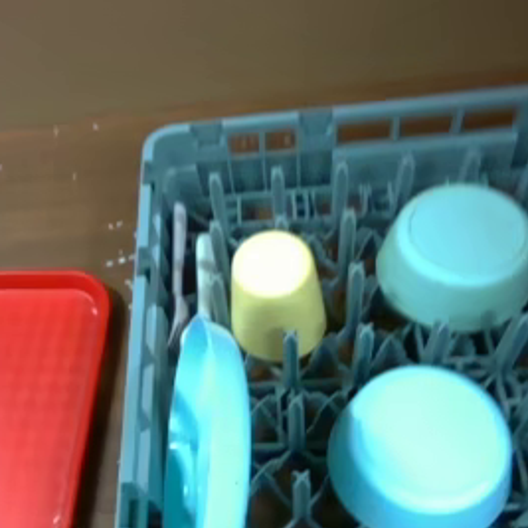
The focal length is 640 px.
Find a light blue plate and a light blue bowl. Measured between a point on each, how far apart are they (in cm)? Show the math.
Light blue plate: pixel (216, 445), depth ≈ 29.9 cm
Light blue bowl: pixel (422, 438), depth ≈ 38.9 cm
Offset across the image ≈ 12.9 cm
Depth offset = 38.9 - 29.9 = 9.0 cm
Straight-line distance = sqrt(offset across the image^2 + depth offset^2) = sqrt(12.9^2 + 9.0^2) = 15.7 cm
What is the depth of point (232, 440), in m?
0.305
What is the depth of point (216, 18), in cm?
64.0
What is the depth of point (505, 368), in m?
0.467
